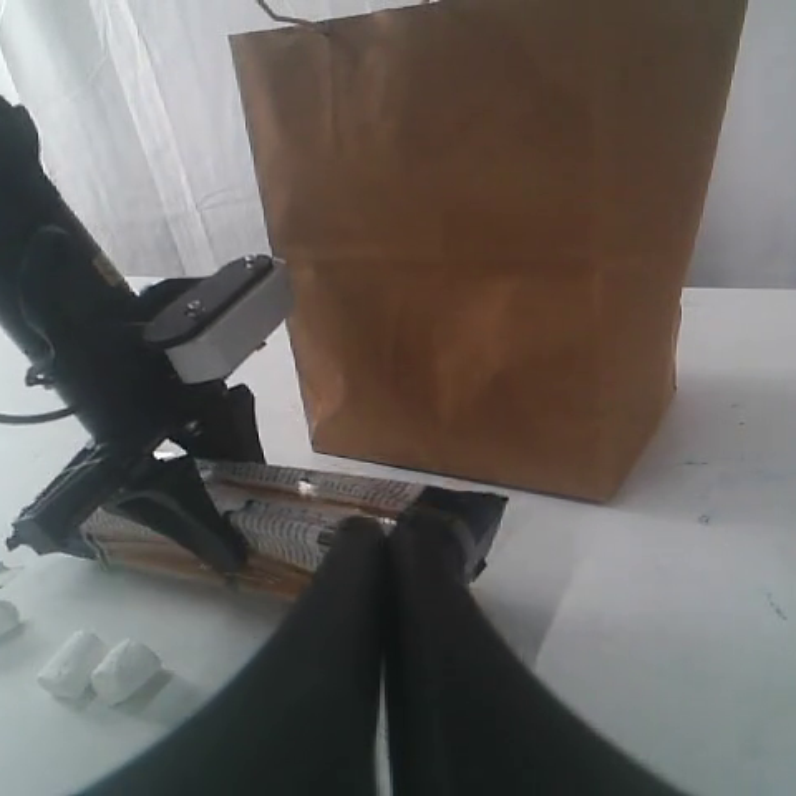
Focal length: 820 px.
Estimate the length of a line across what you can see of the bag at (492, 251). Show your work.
Physical size ~ 24.6 cm
Opposite edges: (274, 251), (692, 251)
Size in the image = 692 - 274 = 418 px
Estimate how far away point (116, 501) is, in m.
0.396
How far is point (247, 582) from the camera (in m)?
0.417
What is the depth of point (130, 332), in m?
0.385
